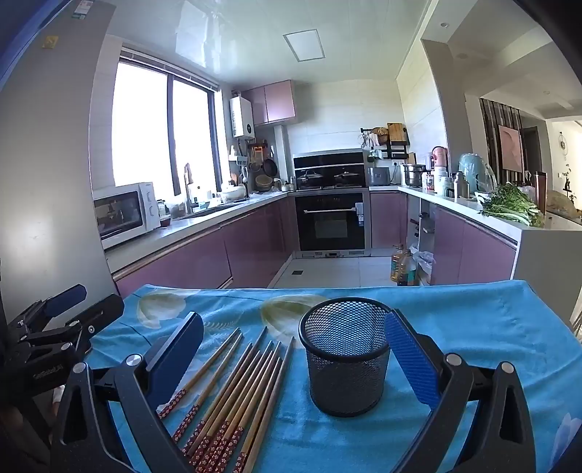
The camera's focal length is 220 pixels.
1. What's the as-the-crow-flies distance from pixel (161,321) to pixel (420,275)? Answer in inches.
69.3
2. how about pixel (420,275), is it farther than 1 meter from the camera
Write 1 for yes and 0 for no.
1
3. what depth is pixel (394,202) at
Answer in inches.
85.6
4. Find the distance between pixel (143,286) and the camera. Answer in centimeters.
49.8
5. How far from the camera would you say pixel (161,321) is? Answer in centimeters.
36.8
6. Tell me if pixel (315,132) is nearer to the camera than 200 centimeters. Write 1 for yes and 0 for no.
0
